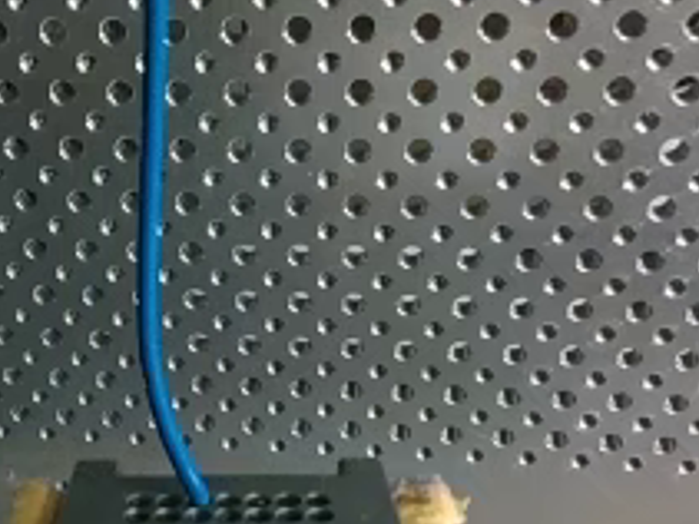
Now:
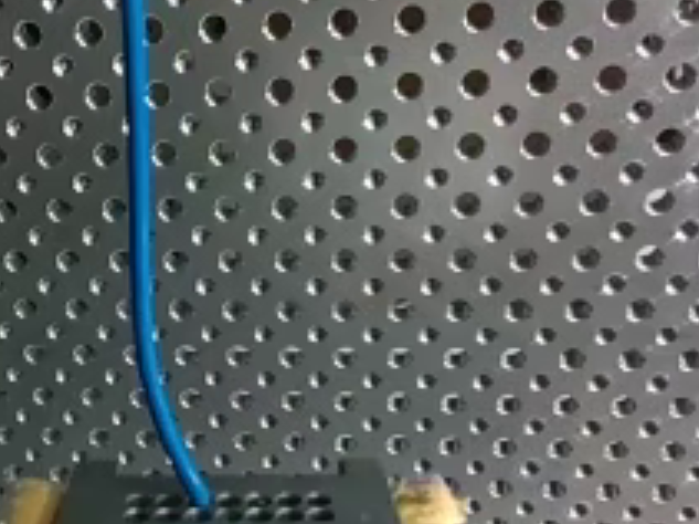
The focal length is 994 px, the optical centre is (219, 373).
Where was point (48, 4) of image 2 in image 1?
out of view
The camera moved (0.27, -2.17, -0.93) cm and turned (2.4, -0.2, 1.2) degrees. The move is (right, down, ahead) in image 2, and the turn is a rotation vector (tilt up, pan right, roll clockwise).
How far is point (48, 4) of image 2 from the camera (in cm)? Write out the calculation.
Match in image 1: out of view, so can't triangulate
Depth by eye ≈ 31.3 cm
